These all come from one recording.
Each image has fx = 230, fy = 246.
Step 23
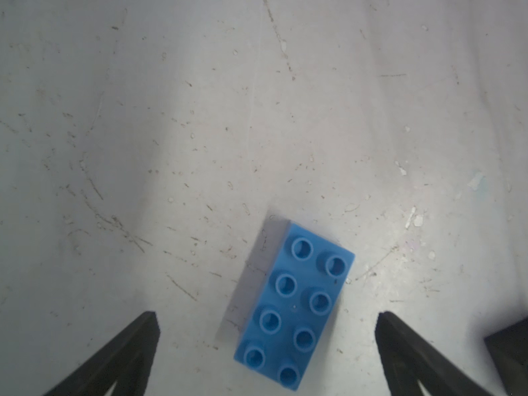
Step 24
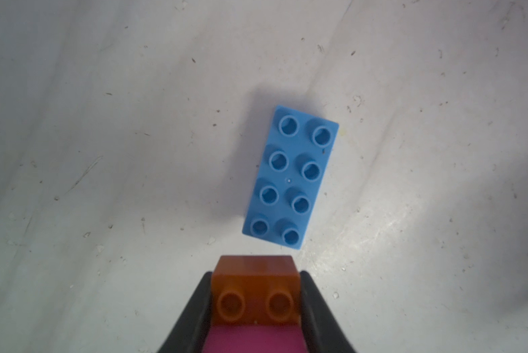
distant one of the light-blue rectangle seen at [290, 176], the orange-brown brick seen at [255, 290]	The light-blue rectangle
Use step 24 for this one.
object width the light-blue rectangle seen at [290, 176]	0.03 m
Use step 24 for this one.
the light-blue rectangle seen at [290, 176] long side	0.06 m
